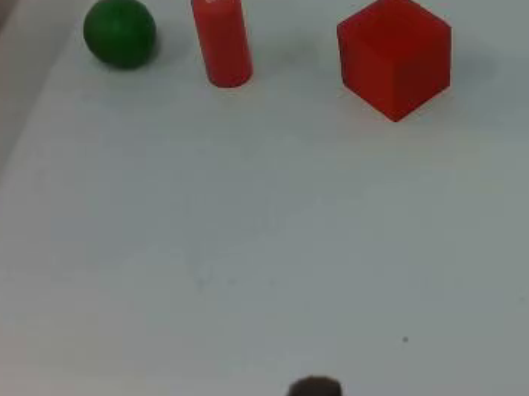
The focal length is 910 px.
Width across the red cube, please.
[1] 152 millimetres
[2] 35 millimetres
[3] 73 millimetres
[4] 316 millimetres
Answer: [3] 73 millimetres
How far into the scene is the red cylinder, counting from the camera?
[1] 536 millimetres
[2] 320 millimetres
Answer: [1] 536 millimetres
